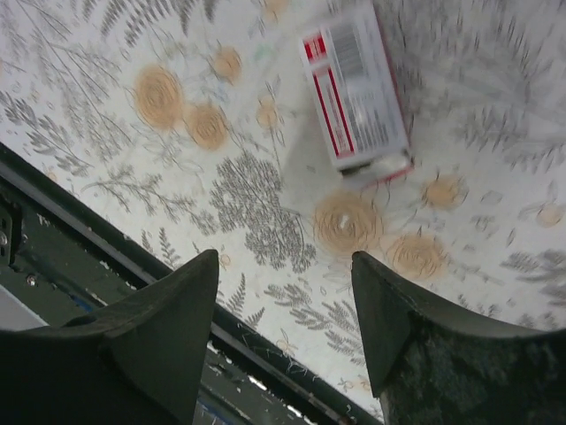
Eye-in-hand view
Q: distance from camera to pixel x=225, y=119?
A. 29.6 cm B. 21.1 cm
A: B
Q: How far is it from pixel x=404, y=227 over to pixel x=275, y=134?
A. 9.0 cm B. 17.6 cm
A: A
Q: In this picture, how far from the camera is pixel x=236, y=145?
A. 21.3 cm B. 94.1 cm C. 44.8 cm
A: A
